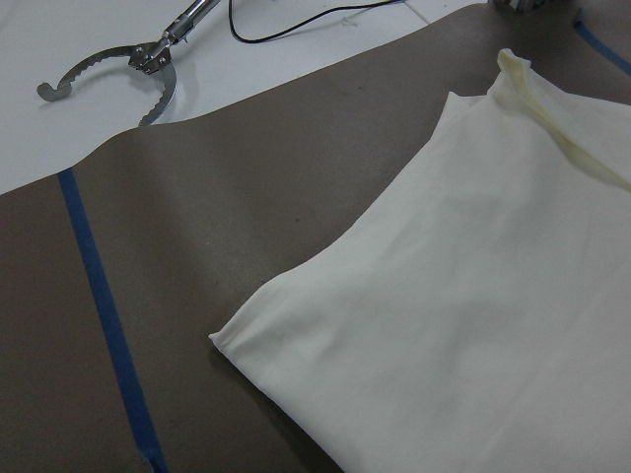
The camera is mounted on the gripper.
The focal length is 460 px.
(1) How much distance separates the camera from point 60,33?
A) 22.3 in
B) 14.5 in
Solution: A) 22.3 in
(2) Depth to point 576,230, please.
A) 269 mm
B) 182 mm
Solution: A) 269 mm
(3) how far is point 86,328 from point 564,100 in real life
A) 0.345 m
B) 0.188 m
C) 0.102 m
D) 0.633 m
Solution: A) 0.345 m
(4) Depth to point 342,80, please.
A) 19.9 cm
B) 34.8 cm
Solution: B) 34.8 cm
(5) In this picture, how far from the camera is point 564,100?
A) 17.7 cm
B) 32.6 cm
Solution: B) 32.6 cm
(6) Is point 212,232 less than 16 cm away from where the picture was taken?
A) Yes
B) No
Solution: B) No
